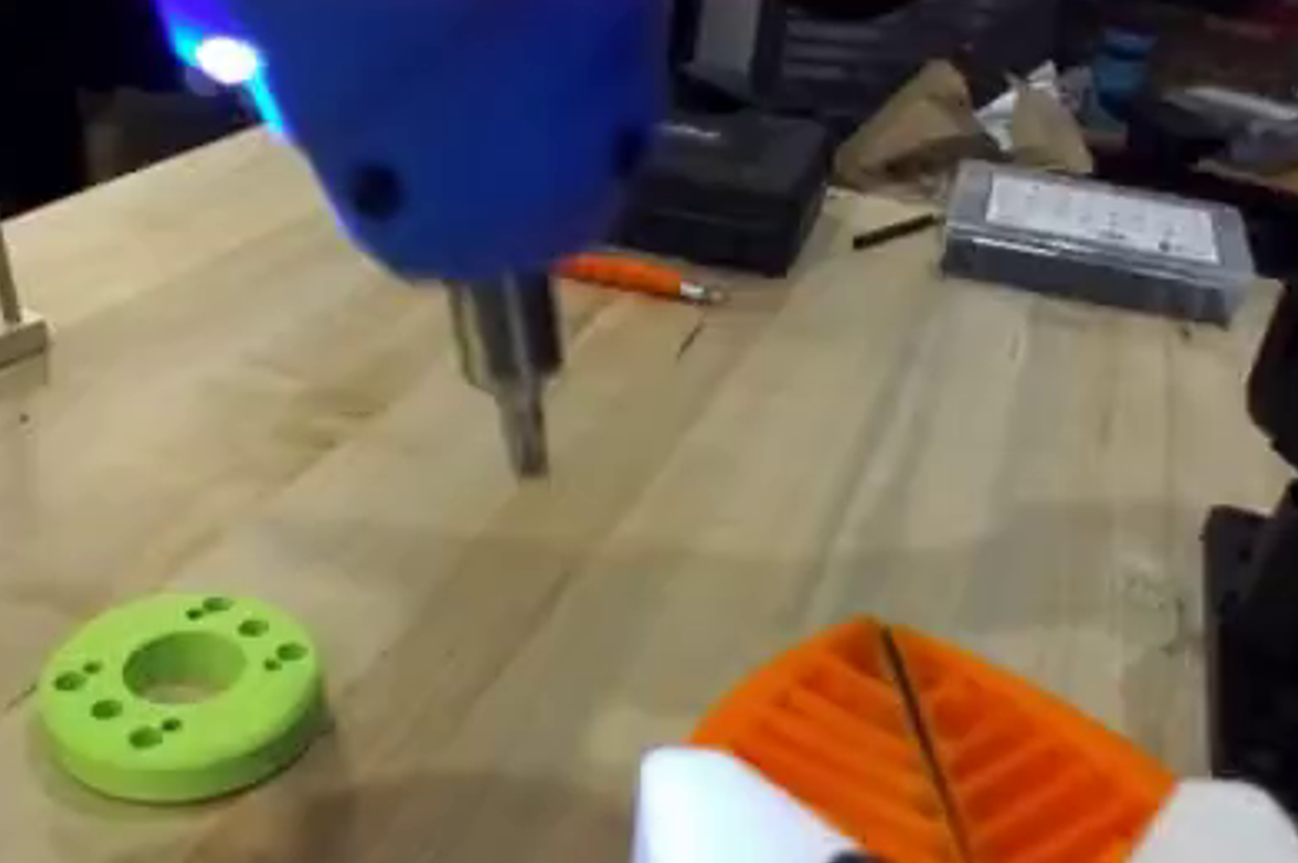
### For this image, determine the depth of the green disc located at (184, 682). Answer in cm. Leave out the unit.
40.8

### How wide is the green disc located at (184, 682), for grasping purposes, in cm? Leave out the unit.
8.5

